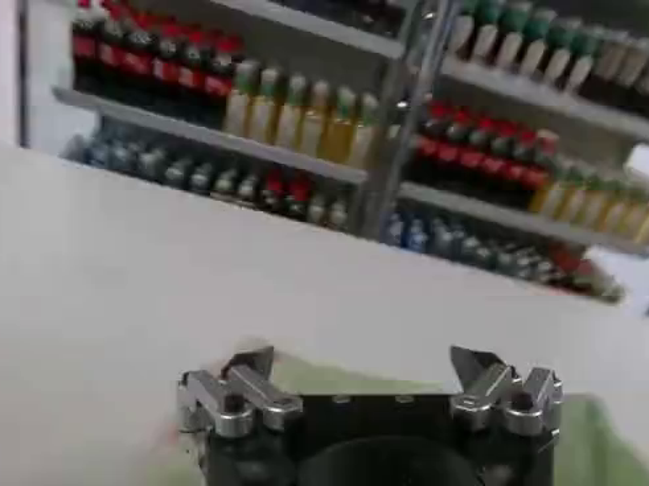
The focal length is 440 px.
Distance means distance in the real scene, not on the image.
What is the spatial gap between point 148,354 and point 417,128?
39.56 inches

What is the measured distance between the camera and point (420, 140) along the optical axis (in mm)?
1268

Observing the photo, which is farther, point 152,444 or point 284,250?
point 284,250

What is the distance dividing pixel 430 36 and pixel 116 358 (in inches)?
41.53

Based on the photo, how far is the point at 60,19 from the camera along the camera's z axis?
162.1cm

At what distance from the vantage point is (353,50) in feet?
4.706

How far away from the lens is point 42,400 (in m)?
0.255

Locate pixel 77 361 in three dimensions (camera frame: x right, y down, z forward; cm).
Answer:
(-16.1, 7.7, 28.7)

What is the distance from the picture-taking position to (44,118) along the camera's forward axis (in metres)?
1.717

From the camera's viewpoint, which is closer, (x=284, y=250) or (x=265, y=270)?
(x=265, y=270)

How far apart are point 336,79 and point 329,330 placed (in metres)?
1.252

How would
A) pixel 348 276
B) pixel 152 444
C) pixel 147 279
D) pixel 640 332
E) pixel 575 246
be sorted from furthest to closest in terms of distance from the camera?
1. pixel 575 246
2. pixel 640 332
3. pixel 348 276
4. pixel 147 279
5. pixel 152 444

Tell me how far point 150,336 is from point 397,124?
97.3 cm

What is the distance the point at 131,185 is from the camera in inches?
22.02

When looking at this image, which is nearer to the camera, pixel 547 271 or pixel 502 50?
pixel 502 50

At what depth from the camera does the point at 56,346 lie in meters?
0.294

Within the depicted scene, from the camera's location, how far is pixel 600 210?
1355mm

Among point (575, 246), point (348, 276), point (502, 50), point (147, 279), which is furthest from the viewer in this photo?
point (575, 246)

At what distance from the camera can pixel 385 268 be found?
0.544m

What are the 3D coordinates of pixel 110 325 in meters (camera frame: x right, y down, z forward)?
(-0.158, 0.061, 0.325)

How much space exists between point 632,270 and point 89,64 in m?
2.351

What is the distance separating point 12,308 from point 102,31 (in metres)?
1.095

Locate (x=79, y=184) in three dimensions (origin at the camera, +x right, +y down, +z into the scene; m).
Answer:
(-0.288, -0.069, 0.522)
